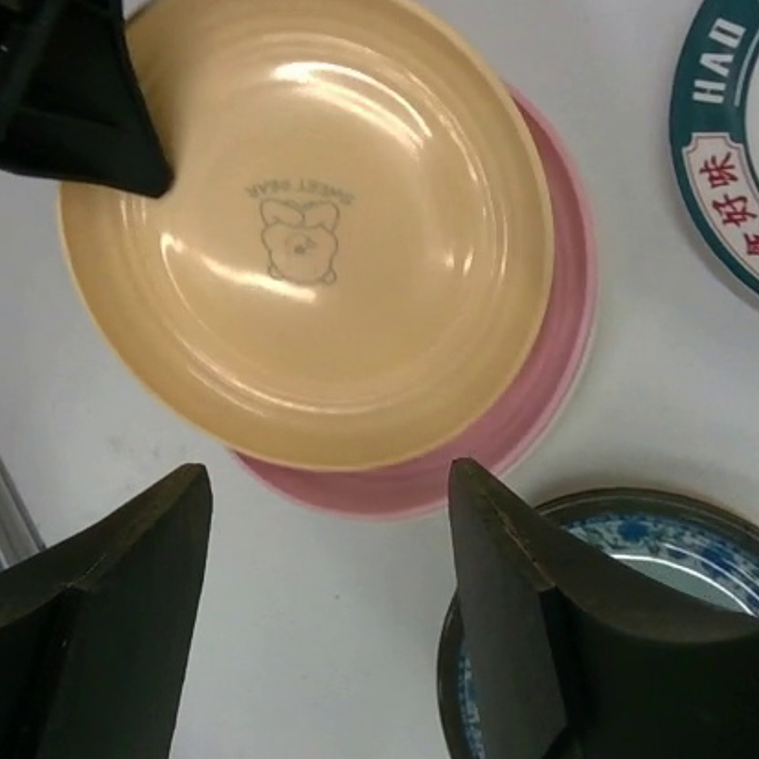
The pink plate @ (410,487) lies ahead of the gripper tips, along the gripper axis, by 0.078 m.
Relative to the jaws, the side-to-side position of the pink plate is 0.029 m right.
